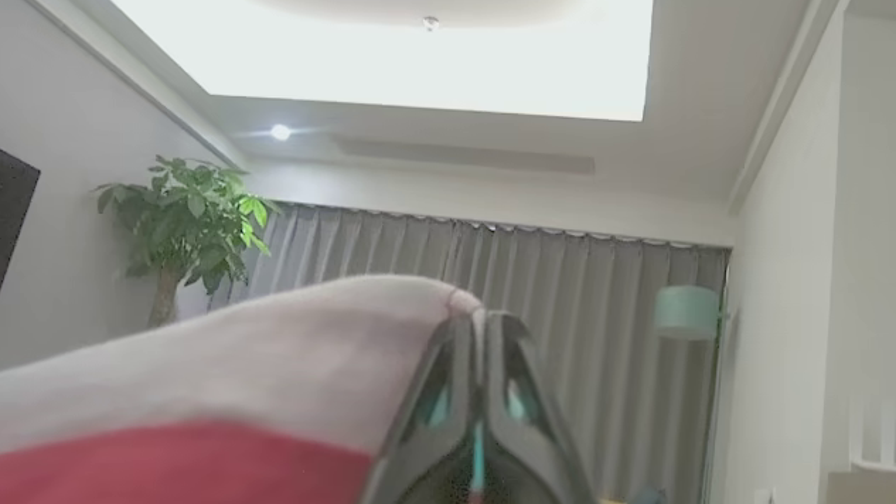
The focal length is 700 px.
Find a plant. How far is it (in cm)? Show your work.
Position in the image: (193, 213)
Endpoints: (158, 157), (221, 282)
Span in the image = √((221 - 158)² + (282 - 157)²) = 140 px
Actual span ≈ 73.0 cm
Distance = focal length × actual span / span in the image = 700 × 73.0 / 140 = 365.0 cm
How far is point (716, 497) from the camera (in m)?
3.07
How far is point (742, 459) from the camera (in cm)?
266.3
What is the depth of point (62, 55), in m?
3.17
